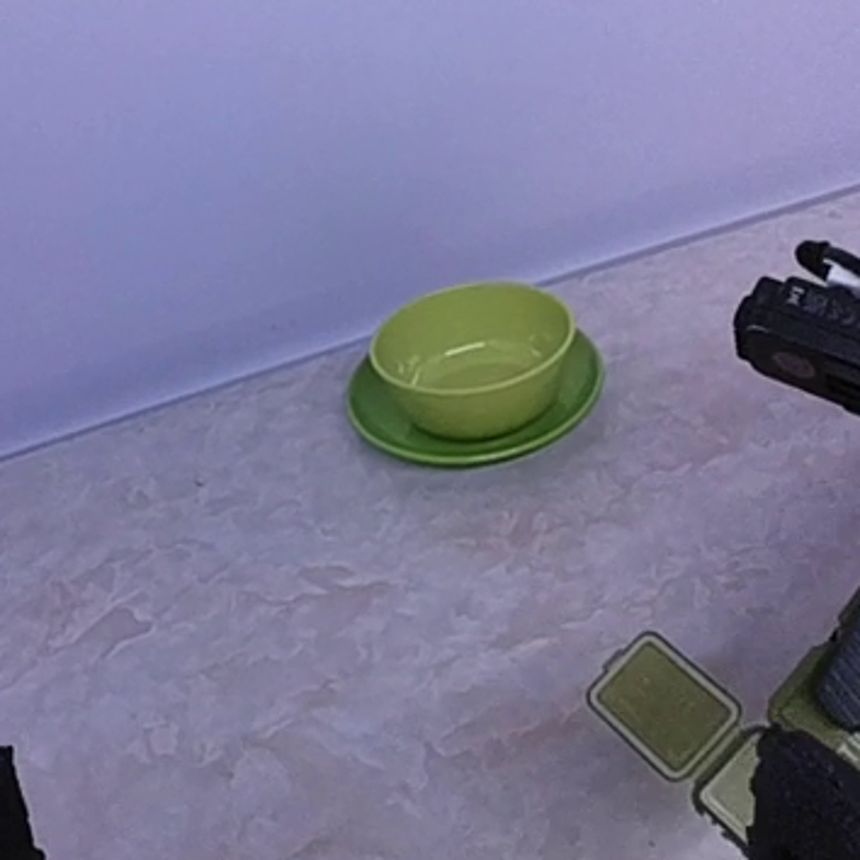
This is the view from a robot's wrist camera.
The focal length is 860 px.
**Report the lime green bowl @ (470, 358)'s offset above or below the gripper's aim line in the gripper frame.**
Shift 5.1 inches down.

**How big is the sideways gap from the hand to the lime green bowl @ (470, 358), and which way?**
From here, 2.2 inches right.

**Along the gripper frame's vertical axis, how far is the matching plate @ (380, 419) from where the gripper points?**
Go 5.9 inches down.

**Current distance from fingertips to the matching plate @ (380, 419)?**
roughly 15.5 inches

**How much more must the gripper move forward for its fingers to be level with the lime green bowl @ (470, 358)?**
Still 15.7 inches.

